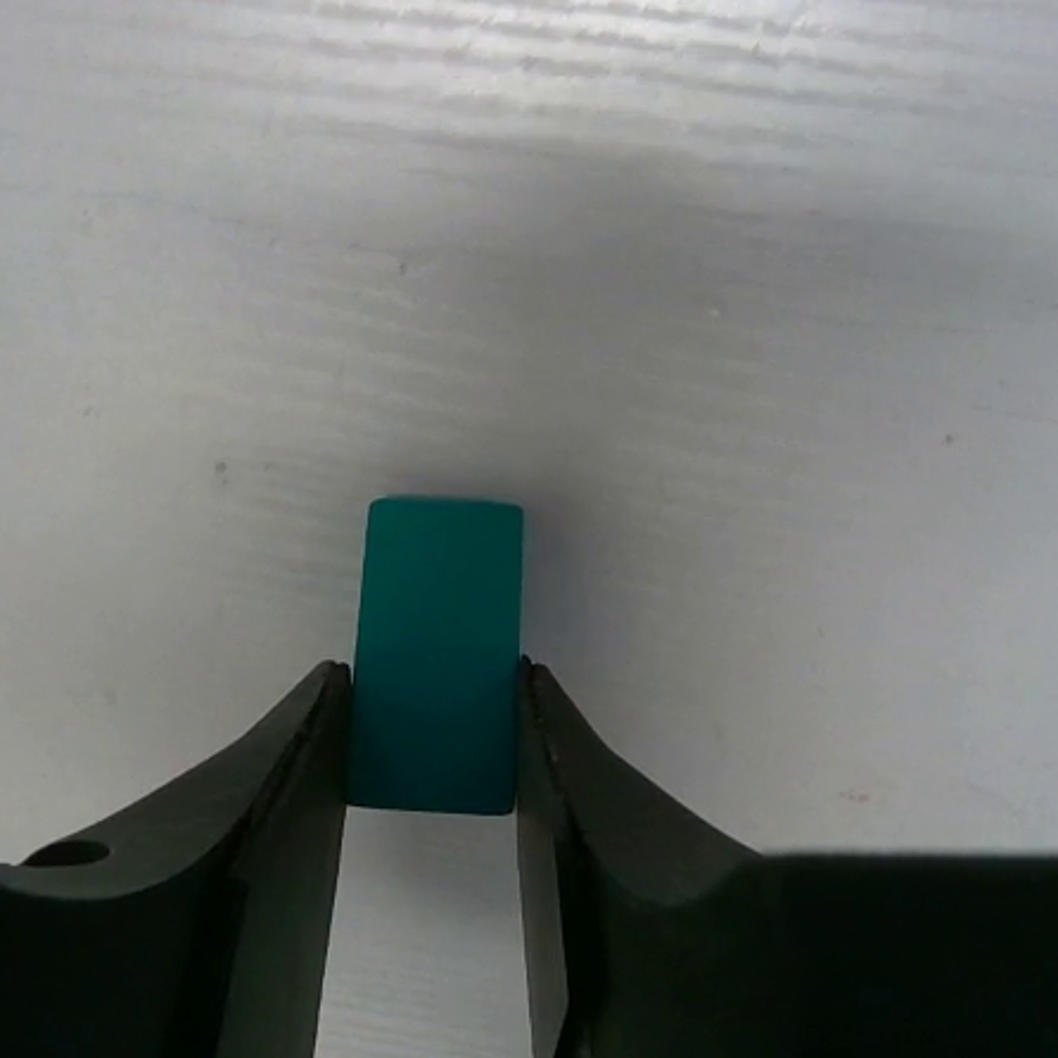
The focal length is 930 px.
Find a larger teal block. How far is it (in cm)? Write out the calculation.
Pixel: (440, 603)
Edges: (430, 809), (445, 499)
Size in the image = sqrt((445 - 430)^2 + (809 - 499)^2) = 310 px
Actual size: about 4.8 cm
Depth = focal length * actual size / size in the image = 930 * 4.8 / 310 = 14.4 cm
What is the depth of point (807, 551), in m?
0.153
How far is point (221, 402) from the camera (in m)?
0.153
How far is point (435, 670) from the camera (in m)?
0.141
